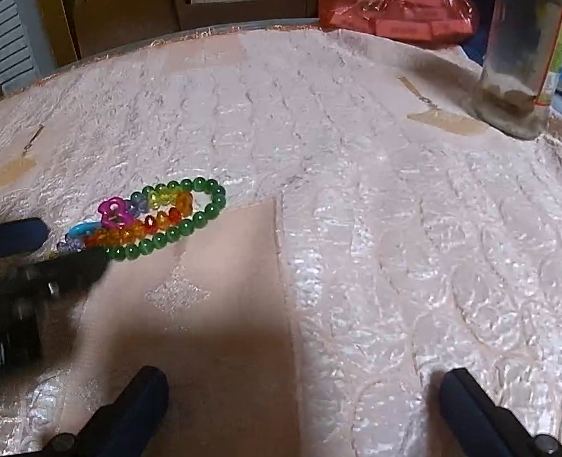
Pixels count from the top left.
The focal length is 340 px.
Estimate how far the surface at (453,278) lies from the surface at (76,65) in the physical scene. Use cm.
65.4

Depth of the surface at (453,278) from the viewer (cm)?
13.3

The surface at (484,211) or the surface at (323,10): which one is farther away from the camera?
surface at (323,10)

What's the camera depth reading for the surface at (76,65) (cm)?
48.3

